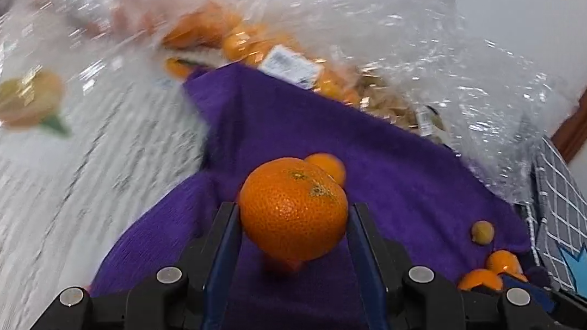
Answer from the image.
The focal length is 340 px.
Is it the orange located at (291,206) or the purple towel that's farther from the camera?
purple towel
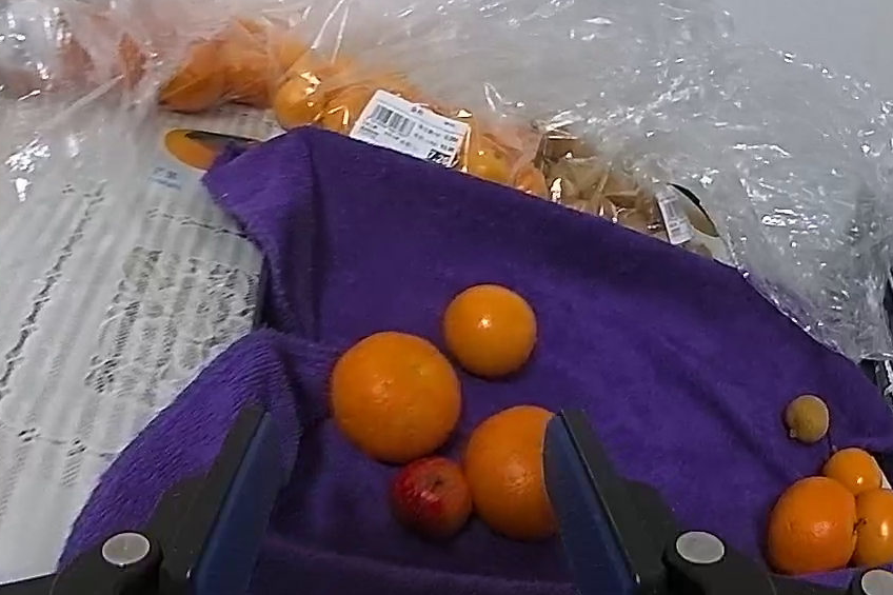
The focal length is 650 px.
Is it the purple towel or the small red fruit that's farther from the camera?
purple towel
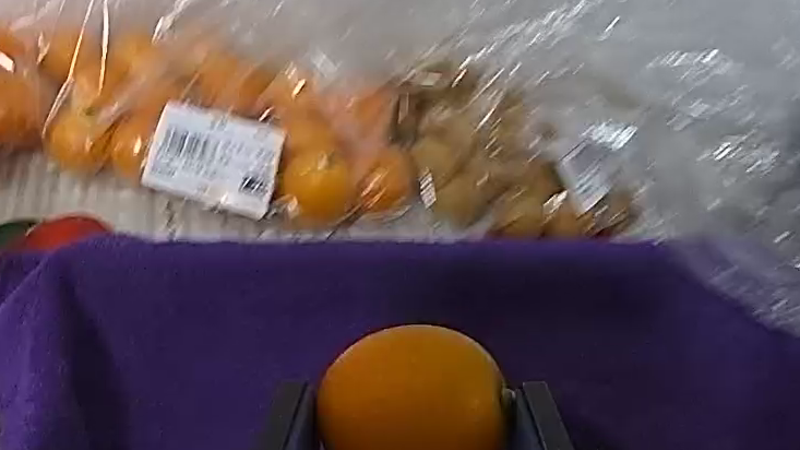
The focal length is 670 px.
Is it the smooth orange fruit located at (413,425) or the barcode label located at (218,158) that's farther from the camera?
barcode label
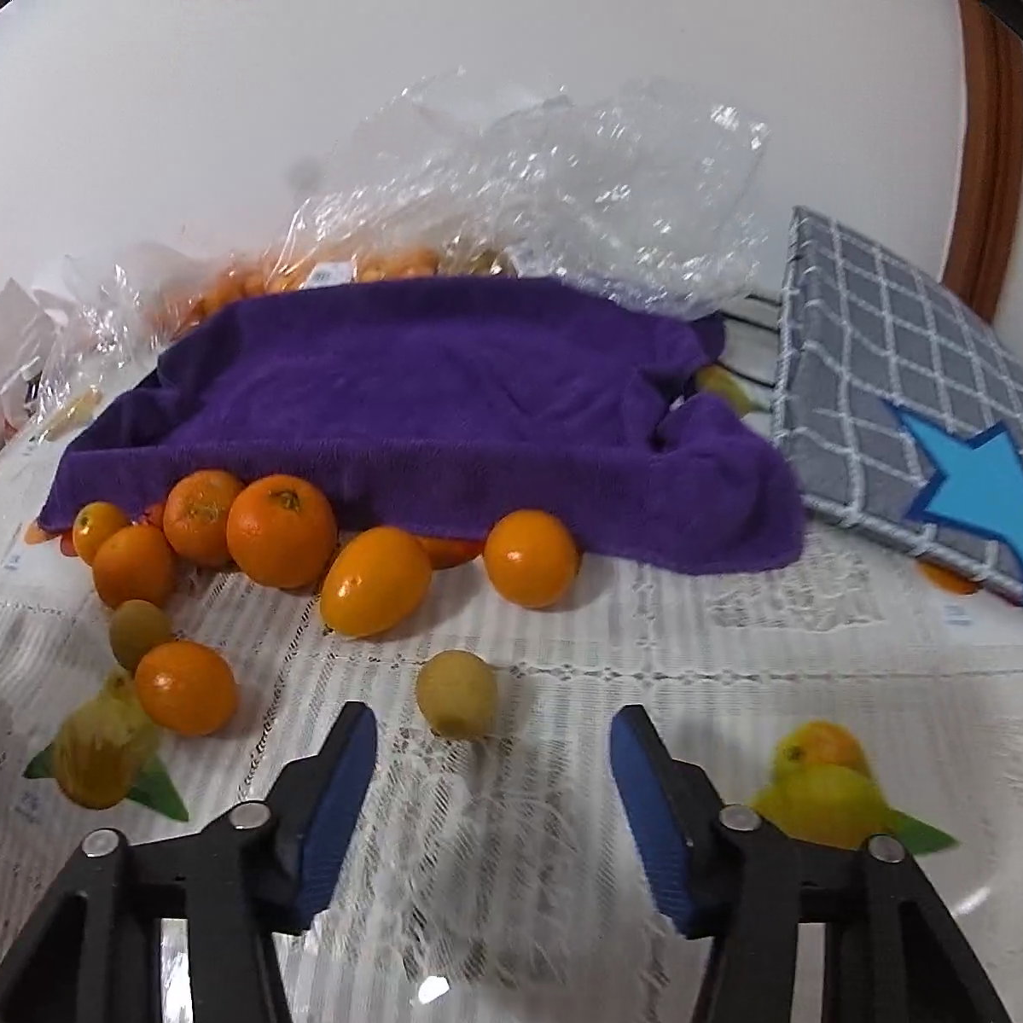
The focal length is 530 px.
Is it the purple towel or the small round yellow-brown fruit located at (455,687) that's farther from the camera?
purple towel
